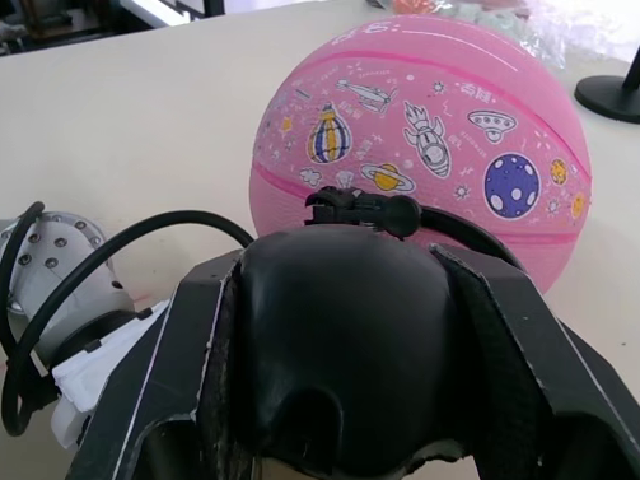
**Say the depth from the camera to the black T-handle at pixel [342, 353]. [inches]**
2.5 in from the camera.

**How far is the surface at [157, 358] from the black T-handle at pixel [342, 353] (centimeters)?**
Straight line: 2.4 cm.

